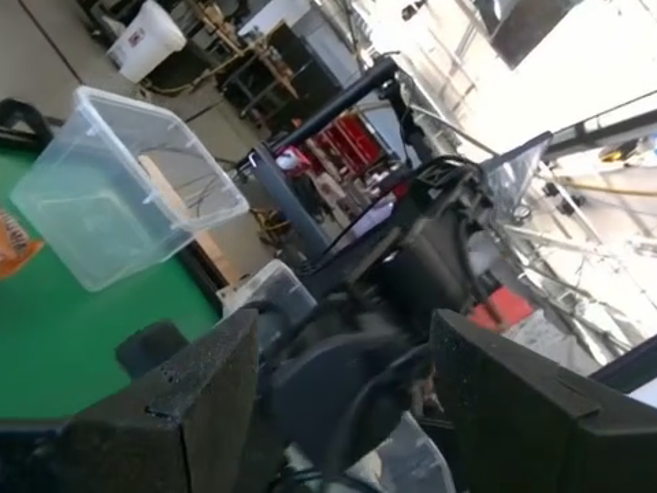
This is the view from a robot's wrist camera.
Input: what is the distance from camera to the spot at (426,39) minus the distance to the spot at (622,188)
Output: 0.79 meters
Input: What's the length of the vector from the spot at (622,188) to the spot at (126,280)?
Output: 4.73 meters
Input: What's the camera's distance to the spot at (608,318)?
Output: 4.39 meters
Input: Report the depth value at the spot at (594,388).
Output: 0.07 meters
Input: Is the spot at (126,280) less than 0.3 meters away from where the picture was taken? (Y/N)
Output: N
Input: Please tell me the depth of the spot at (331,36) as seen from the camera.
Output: 5.23 meters
